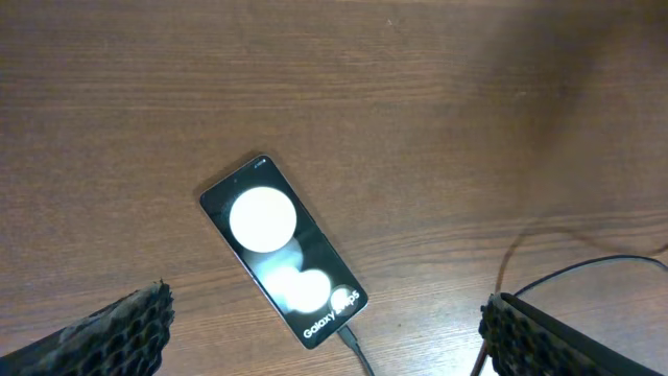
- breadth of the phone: 2.7 in
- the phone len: 6.4 in
